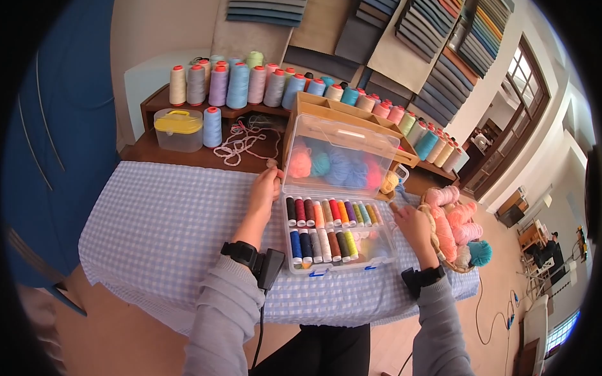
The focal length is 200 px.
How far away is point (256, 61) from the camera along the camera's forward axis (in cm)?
45.1

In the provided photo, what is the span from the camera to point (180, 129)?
0.400 m

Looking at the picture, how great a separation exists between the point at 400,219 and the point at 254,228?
33.3cm

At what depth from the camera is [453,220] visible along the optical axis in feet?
1.409

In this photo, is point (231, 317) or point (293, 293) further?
point (293, 293)

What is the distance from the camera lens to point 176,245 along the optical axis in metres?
0.300

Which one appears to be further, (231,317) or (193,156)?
(193,156)

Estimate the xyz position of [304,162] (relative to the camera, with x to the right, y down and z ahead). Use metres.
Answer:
(0.007, -0.058, 0.437)

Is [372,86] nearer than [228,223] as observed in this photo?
No

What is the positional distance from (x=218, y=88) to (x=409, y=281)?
0.650 meters

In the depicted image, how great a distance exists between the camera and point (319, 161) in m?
0.459

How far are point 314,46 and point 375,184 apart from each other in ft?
1.403

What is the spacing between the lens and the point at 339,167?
1.510 feet

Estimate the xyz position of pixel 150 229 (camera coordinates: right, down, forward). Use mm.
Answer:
(-294, 79, 295)

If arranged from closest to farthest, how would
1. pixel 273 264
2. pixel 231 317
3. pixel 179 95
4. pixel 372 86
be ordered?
pixel 231 317
pixel 273 264
pixel 179 95
pixel 372 86

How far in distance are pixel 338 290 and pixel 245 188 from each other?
0.958ft

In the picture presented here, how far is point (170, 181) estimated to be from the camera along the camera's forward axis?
379 millimetres

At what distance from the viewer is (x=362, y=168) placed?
0.483 metres

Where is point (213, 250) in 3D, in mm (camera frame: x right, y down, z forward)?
(-159, 113, 321)

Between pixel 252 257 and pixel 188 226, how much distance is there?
0.151 metres

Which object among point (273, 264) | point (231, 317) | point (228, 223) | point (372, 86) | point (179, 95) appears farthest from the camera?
point (372, 86)

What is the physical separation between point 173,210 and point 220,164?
0.539 feet

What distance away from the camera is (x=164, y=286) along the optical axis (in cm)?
24.2
